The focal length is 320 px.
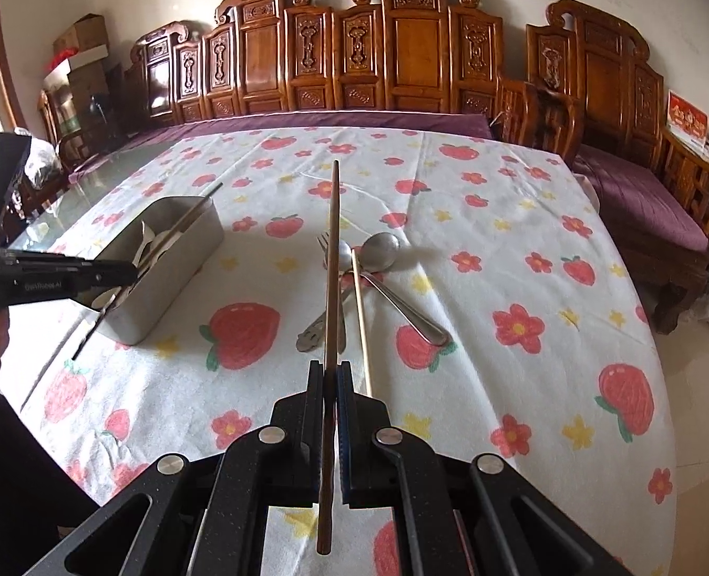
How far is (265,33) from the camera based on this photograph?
43.57 inches

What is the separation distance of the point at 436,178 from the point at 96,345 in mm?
533

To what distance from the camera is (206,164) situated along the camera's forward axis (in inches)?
23.89

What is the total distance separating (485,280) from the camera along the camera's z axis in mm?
325

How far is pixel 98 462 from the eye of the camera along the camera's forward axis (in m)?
0.187

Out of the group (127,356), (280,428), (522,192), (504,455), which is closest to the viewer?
(280,428)

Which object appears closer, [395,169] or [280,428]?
[280,428]

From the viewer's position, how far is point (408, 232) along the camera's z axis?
38.8cm

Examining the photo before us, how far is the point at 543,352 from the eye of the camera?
0.845 ft

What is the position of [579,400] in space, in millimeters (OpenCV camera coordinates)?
(199, 96, 219)

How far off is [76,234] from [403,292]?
64.2 cm

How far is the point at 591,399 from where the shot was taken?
21.8 cm

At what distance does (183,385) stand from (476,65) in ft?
4.504

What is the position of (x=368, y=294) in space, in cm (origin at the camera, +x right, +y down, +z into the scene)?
(1.4, 0.6, 32.0)

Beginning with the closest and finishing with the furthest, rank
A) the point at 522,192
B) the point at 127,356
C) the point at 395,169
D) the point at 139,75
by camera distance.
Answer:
the point at 127,356
the point at 522,192
the point at 395,169
the point at 139,75

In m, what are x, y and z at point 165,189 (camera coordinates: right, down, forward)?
(-0.372, -0.199, 0.544)

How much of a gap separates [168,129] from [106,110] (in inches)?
20.47

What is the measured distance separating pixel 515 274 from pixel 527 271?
0.019 m

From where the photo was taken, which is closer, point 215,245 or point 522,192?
point 215,245

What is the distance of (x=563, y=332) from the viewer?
0.889ft

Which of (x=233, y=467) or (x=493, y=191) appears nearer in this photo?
(x=233, y=467)

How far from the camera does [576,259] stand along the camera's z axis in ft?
1.126

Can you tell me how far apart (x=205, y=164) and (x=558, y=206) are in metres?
0.682
